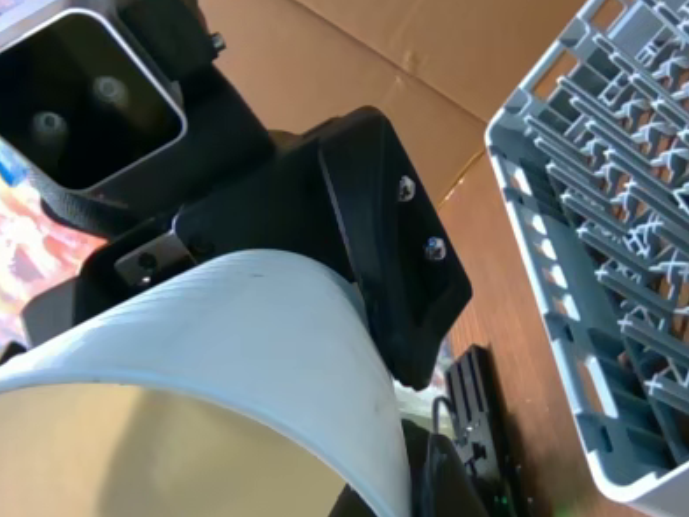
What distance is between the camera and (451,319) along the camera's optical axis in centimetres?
16.6

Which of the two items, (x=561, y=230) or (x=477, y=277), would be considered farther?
(x=477, y=277)

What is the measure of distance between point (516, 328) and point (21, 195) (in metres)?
0.761

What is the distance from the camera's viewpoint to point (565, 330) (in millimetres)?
432

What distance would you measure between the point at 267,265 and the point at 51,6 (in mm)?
86

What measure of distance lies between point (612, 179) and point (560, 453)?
0.282 metres

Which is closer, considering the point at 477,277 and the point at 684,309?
the point at 684,309

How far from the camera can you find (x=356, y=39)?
2.645ft

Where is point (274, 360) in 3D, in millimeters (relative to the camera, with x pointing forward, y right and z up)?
(83, -10, -15)

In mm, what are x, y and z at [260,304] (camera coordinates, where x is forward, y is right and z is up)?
(101, -14, -8)

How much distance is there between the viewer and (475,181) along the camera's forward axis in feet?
2.839

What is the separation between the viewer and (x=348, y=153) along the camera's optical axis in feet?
0.501

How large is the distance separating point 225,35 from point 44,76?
741 millimetres

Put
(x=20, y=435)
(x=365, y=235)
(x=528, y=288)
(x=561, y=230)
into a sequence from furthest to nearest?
(x=528, y=288) > (x=561, y=230) > (x=365, y=235) > (x=20, y=435)

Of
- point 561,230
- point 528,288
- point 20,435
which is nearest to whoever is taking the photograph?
point 20,435

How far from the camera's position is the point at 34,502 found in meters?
0.114

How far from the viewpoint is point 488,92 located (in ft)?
2.677

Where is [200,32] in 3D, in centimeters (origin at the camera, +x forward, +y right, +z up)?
(16.6, -4.0, 6.3)

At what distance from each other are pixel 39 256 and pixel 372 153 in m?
0.954

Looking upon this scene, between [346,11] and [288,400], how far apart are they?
2.620 feet

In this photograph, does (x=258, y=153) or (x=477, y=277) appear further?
(x=477, y=277)

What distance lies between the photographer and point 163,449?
13.2cm

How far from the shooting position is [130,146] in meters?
0.166
